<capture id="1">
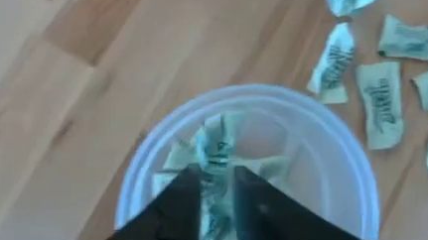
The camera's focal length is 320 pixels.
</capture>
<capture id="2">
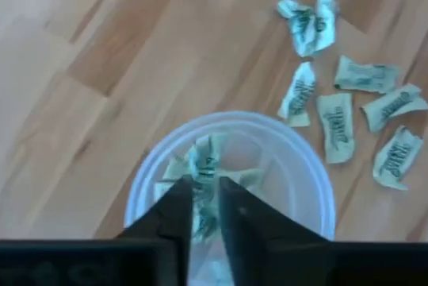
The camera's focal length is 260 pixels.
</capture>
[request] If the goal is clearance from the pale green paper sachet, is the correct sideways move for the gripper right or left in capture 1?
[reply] left
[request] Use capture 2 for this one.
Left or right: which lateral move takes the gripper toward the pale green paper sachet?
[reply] right
